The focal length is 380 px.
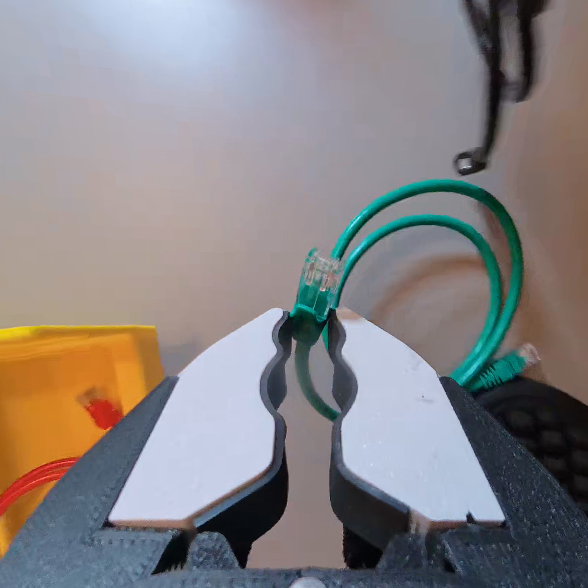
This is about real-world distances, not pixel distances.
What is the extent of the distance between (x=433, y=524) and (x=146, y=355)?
18.9 centimetres

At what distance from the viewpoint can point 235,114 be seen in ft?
0.840

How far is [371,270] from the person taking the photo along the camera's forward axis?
244 millimetres

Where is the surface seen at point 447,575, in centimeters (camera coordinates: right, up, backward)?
(2.2, -4.0, -4.8)

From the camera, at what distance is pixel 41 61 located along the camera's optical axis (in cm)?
27.0

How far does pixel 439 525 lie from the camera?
5.7 centimetres

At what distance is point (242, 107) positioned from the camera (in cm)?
25.6

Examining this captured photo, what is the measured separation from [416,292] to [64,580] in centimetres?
22.3

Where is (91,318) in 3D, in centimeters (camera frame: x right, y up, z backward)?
(-13.5, -2.0, -26.2)

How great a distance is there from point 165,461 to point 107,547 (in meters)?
0.017

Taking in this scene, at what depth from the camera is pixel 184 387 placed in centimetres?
9.1

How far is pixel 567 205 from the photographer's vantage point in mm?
232

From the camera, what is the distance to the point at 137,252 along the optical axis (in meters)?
0.260

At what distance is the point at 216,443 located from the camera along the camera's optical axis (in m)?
0.074

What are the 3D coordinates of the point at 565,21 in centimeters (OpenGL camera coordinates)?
(15.8, 15.4, -23.6)
